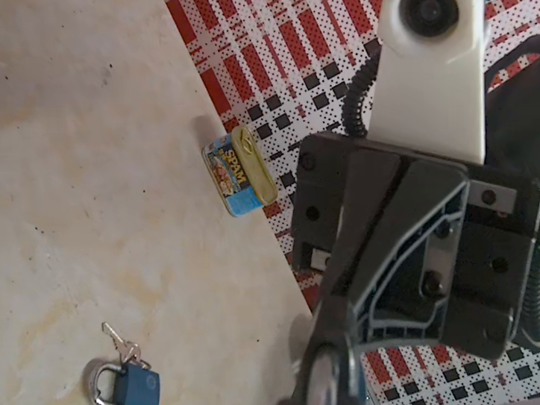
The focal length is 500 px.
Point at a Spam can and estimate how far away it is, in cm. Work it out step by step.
Position in the image: (239, 171)
Edges: (225, 136), (257, 209)
Apparent size = sqrt((257 - 225)^2 + (209 - 136)^2) = 80 px
Physical size: about 9.4 cm
Depth = focal length * physical size / apparent size = 500 * 9.4 / 80 = 58.8 cm
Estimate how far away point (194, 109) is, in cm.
66.2
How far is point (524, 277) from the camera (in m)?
0.197
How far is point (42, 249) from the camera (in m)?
0.371
